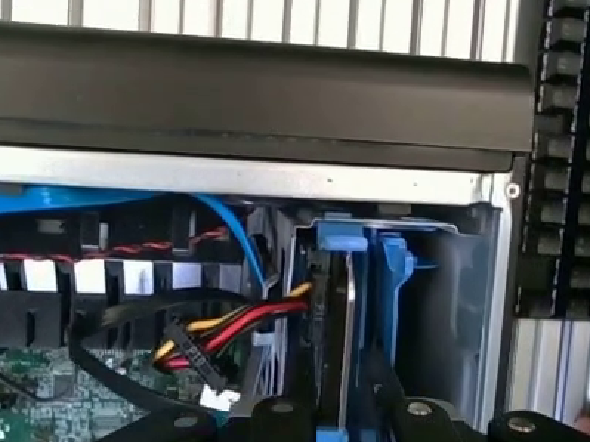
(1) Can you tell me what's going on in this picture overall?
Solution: This is a close look into an opened computer case, with a green circuit board at the lower left and a metal bay with blue plastic parts toward the right. Coloured wires run into the bay, and a dark panel runs across the top of the case. Dark gripper fingers poke in along the bottom edge.
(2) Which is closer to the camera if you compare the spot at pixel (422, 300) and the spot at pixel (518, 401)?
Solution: spot at pixel (422, 300)
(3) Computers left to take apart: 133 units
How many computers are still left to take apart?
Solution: 133 units
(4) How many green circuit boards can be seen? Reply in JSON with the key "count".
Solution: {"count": 1}
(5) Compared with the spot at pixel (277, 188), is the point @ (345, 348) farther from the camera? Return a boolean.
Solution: true
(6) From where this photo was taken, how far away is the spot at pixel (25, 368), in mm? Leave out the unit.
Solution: 330
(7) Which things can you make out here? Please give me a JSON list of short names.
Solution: ["open computer case", "green circuit board", "red, yellow and black wires", "blue cable", "blue plastic parts", "dark panel", "gripper fingers"]
